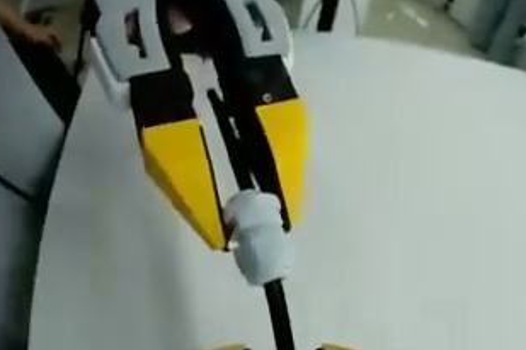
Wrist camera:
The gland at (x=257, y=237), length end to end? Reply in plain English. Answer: The longest measurement of the gland at (x=257, y=237) is around 0.032 m.
